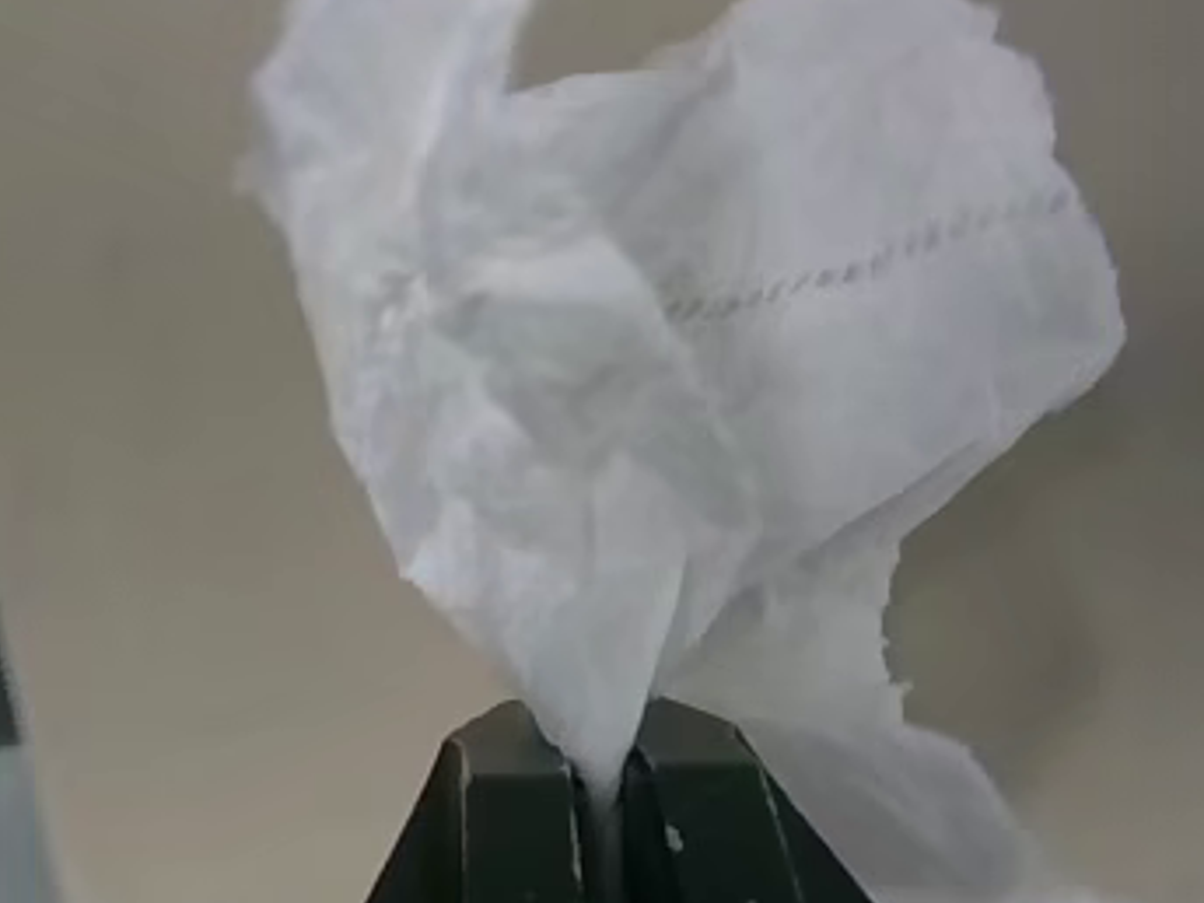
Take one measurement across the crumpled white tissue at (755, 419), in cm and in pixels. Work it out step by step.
True span ≈ 5.8 cm
Endpoints: (394, 553), (1113, 288)
Span in the image = √((1113 − 394)² + (553 − 288)²) = 766 px
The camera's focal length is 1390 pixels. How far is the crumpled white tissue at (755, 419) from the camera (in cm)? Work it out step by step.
Depth = focal length × true span / span in the image = 1390 × 5.8 / 766 = 10.5 cm
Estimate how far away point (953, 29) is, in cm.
10.5
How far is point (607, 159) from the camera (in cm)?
10.1
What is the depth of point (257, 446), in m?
0.117
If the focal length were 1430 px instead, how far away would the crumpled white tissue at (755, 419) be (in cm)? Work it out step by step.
Depth = focal length × true span / span in the image = 1430 × 5.8 / 766 = 10.8 cm
